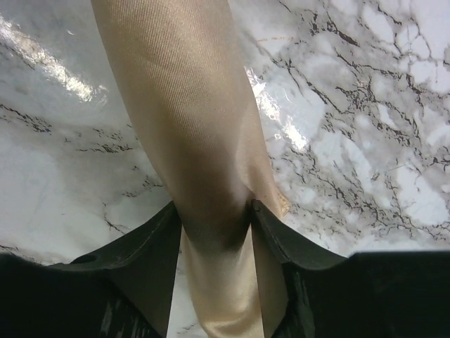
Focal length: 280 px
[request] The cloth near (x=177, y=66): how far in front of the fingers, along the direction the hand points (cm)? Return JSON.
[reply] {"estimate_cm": 1.0}
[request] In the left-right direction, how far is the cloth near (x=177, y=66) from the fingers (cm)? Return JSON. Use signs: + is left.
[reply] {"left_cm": 1.1}
